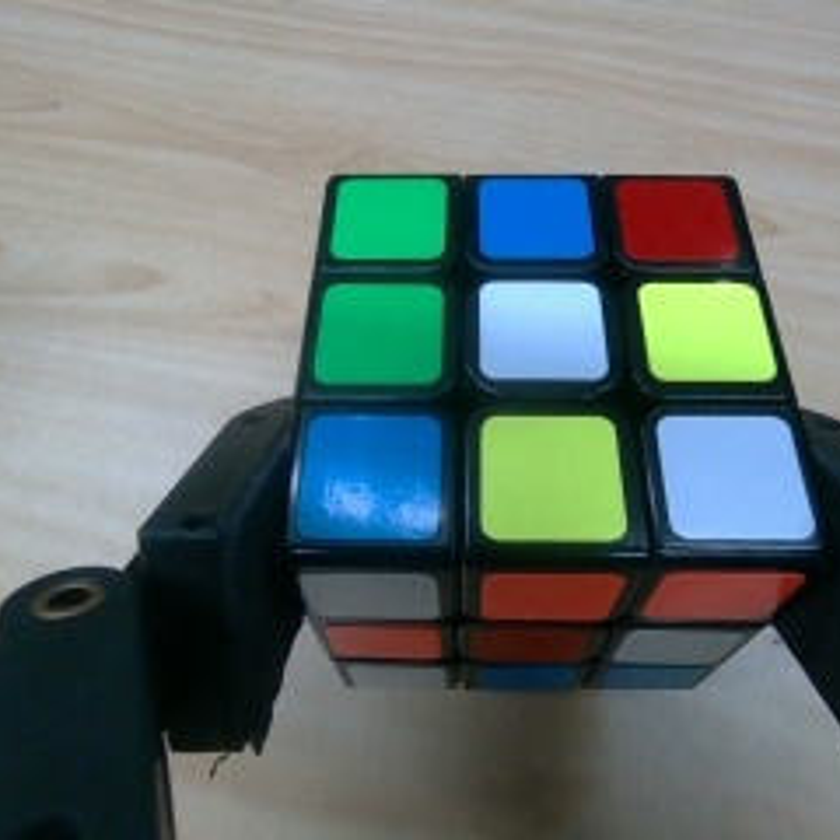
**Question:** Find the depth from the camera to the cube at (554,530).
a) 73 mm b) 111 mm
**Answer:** a

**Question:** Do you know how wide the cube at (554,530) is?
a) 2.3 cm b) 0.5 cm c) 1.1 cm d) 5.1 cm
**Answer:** d

